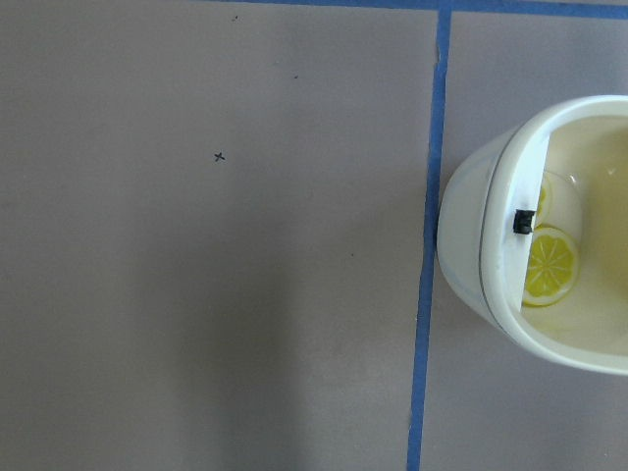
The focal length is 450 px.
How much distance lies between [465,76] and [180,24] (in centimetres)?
22.3

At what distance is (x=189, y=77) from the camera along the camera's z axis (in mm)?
352

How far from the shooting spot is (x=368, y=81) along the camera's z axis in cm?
35.0

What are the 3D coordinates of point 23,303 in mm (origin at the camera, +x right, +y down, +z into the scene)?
(-234, 56, 362)

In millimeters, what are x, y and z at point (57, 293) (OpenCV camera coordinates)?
(-205, 48, 361)

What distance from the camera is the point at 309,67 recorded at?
350 mm

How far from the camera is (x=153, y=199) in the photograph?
356 mm

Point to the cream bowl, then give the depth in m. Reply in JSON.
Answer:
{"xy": [549, 256], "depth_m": 0.346}

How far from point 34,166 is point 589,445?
1.612 feet

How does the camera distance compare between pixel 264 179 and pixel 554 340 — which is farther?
pixel 264 179

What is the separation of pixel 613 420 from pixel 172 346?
1.165 ft

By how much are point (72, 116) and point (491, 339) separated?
0.372m

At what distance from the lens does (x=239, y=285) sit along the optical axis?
14.12 inches

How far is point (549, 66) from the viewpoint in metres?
0.347

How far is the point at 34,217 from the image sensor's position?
14.11 inches

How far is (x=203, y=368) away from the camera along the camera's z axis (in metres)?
0.362
